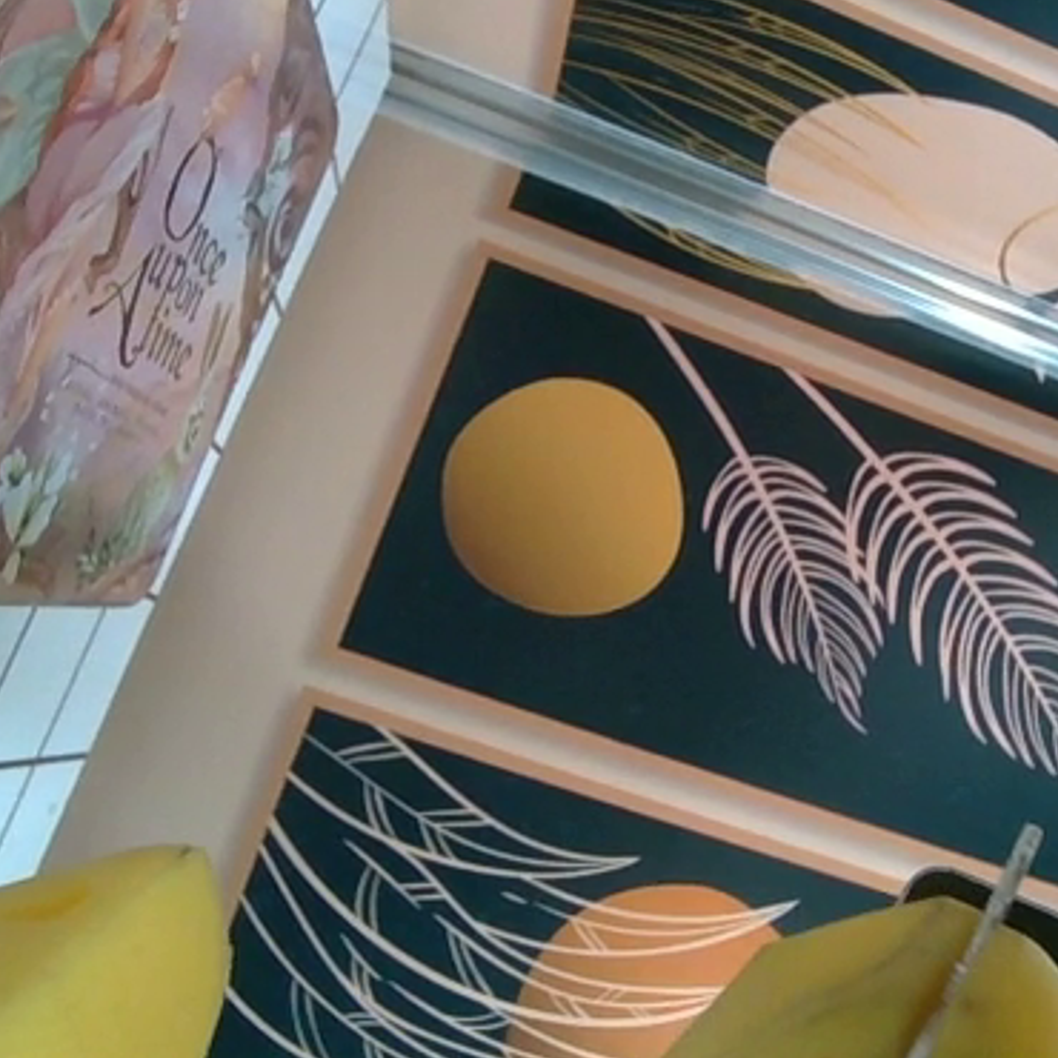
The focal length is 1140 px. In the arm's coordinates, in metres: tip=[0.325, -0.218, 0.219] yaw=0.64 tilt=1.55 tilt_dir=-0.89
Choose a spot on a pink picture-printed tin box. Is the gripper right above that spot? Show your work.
Pink picture-printed tin box: pixel (32, 178)
Going straight down, the gripper lands at: (669, 898)
Offset right in the image: about -0.004 m
Offset up in the image: about -0.132 m, ignoring height (the point only appears above the landing spot because of the viewpoint)
Image right, in the arm's axes = (cos(yaw), sin(yaw)) = (cos(0.64), sin(0.64)) = (0.802, 0.597)
Image up, in the arm's axes = (-sin(yaw), cos(yaw)) = (-0.597, 0.802)
Move = offset right * image right + offset up * image up = -0.004 * (0.802, 0.597) + (-0.132) * (-0.597, 0.802) = (0.076, -0.108) m
Target = tip + move = (0.325, -0.218) + (0.076, -0.108) = (0.401, -0.326) m
Length of the move = sqrt(0.076^2 + (-0.108)^2) = 0.132 m
Lined up (within 0.02 m)? 0.132 >= 0.02, so no
